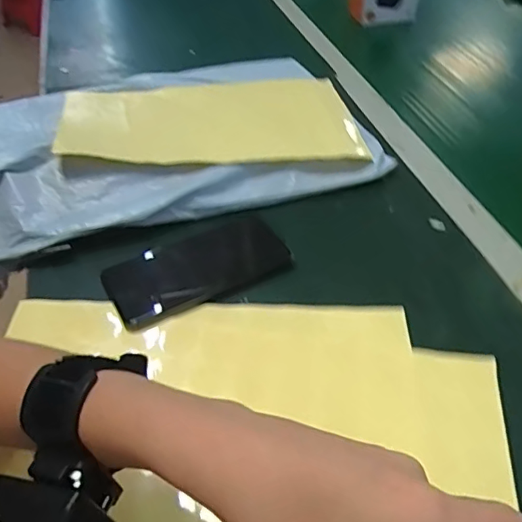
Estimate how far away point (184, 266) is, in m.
0.447
